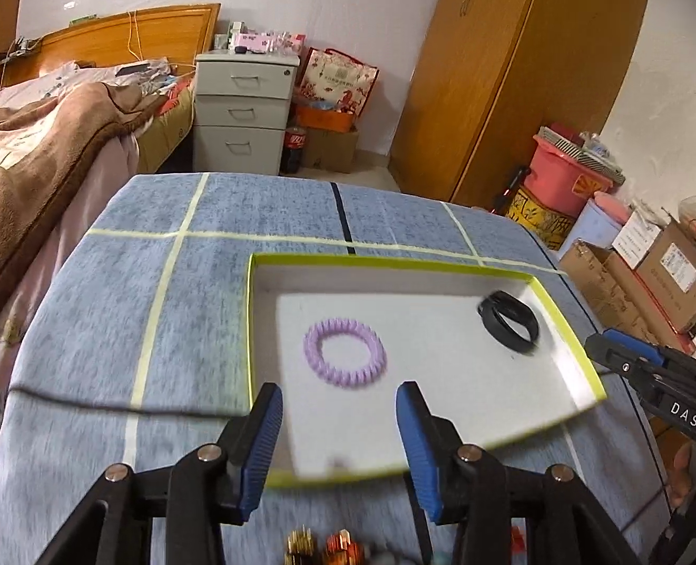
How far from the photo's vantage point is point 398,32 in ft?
4.255

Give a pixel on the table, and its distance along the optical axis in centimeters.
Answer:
(95, 314), 17.7 centimeters

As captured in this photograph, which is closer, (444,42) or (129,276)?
(129,276)

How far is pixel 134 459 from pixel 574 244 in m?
0.905

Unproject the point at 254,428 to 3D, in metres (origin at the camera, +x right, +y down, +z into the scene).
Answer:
(-0.027, 0.042, 0.084)

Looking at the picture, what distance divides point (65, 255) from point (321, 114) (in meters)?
1.296

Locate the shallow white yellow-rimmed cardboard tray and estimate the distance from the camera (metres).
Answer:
(571, 340), 0.248 metres

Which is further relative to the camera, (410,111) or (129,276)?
(410,111)

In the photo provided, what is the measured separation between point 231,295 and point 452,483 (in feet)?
0.650

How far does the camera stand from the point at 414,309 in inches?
10.22

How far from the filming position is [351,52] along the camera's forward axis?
4.454ft

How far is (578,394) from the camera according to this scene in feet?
0.749

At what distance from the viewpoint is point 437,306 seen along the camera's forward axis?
0.269m

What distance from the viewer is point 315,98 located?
1.374 meters

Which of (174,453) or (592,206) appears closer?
(174,453)

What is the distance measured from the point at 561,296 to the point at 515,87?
0.857 metres

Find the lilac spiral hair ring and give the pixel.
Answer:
(345, 352)

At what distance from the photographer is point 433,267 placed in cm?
26.4

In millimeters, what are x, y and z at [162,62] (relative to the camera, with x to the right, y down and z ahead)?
(-818, -1020, 1037)

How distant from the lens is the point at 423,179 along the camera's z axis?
134.1cm
